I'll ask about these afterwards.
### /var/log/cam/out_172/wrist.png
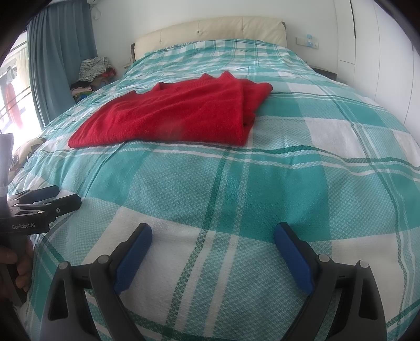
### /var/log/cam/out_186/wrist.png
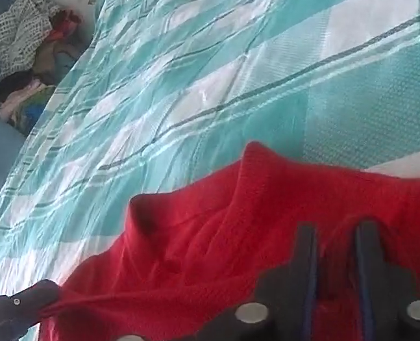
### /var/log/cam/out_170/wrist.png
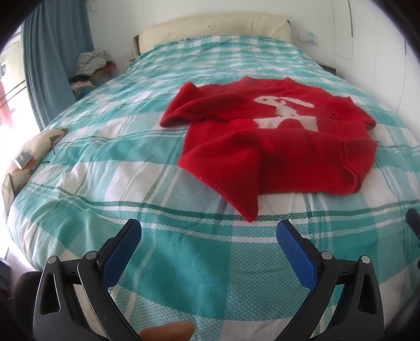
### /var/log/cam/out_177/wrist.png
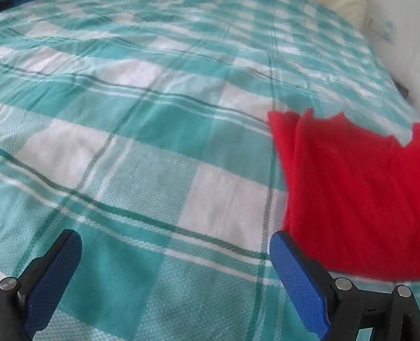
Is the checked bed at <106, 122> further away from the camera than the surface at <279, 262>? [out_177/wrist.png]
Yep.
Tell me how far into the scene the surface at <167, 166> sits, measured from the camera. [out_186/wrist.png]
32.6 cm.
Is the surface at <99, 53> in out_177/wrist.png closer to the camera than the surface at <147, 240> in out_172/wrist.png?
Nope.
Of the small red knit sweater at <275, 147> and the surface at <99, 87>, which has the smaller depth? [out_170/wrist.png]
The small red knit sweater at <275, 147>.
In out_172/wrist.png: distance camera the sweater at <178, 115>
18.4 cm.
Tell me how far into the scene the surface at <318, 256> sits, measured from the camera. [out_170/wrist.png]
6.1 cm.
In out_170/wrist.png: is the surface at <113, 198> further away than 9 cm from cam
Yep.
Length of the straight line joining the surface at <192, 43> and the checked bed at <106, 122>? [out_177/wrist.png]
34.7 cm.
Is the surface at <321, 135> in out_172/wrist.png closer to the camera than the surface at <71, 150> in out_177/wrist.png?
Yep.
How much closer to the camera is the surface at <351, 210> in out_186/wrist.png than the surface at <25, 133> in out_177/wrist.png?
5.7 cm.
